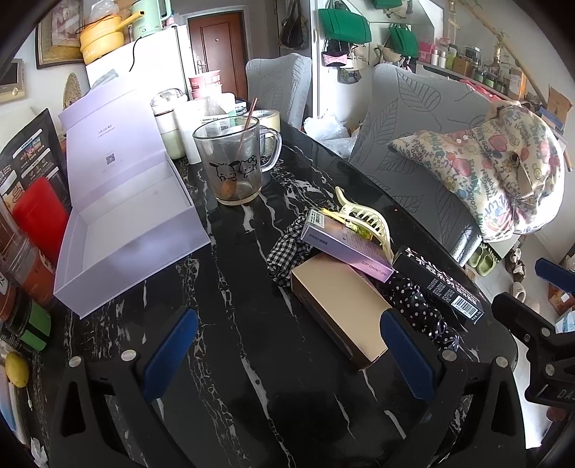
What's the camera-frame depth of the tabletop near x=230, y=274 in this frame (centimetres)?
It's roughly 22.9cm from the lens.
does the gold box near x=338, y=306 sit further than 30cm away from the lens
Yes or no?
No
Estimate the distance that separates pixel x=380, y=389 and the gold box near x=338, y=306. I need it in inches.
Around 3.4in.
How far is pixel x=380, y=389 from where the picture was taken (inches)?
5.6in or so.
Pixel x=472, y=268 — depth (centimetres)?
Roughly 98.9cm from the viewpoint.
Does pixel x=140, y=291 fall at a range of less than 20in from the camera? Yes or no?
Yes
